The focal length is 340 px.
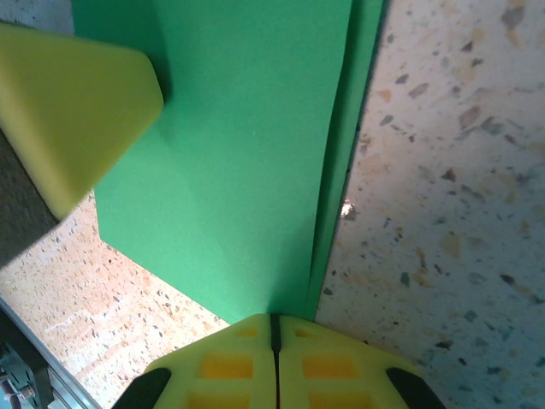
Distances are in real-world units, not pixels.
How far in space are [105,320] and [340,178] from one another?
0.483ft

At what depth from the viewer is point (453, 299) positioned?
0.208 ft

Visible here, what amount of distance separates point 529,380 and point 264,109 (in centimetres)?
7.3

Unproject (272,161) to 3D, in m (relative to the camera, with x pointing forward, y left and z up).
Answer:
(0.075, 0.000, 0.010)

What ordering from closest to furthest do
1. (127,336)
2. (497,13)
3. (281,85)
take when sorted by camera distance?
(497,13) → (281,85) → (127,336)

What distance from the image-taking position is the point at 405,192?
0.205ft

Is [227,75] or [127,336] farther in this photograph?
[127,336]

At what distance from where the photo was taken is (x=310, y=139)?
6.8cm

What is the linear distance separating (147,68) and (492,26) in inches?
2.75

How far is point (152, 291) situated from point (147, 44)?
0.09m

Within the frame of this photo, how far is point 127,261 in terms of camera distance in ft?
0.43

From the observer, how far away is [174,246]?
0.354 feet

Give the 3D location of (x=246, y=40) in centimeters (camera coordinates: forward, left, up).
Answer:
(6.9, 0.5, 3.4)

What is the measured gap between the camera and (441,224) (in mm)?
61

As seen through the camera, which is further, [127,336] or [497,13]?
[127,336]

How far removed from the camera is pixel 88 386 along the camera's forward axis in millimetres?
211

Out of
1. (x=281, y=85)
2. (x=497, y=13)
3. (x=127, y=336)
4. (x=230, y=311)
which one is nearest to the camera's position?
(x=497, y=13)

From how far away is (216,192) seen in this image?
0.09 meters

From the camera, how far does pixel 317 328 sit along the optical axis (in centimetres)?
7.9

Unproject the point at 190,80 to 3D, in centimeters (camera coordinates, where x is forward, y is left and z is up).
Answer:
(8.2, 2.0, 3.0)

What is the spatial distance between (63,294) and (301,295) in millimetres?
162

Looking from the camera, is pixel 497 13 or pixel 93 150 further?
pixel 93 150

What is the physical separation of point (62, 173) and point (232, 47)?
4.3cm
